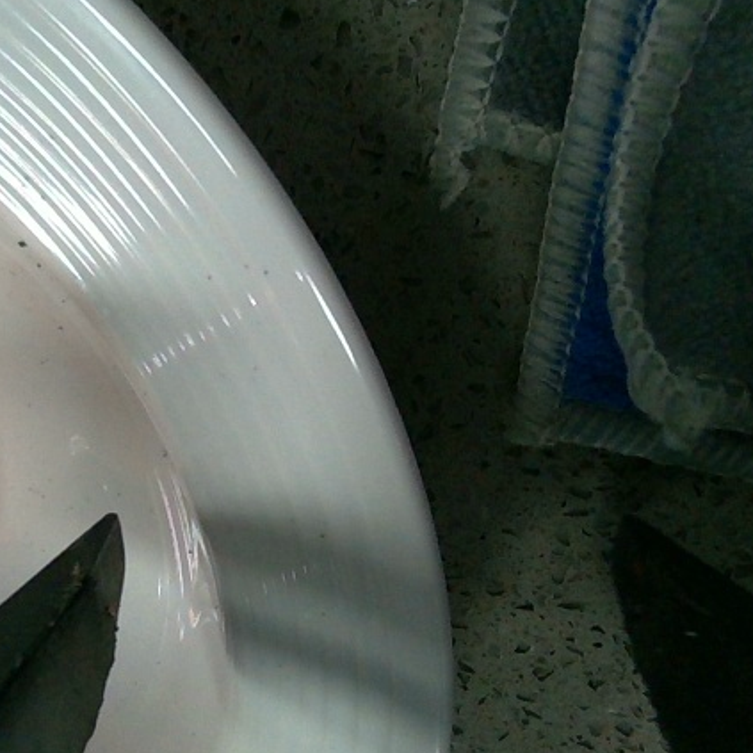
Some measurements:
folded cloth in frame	yes
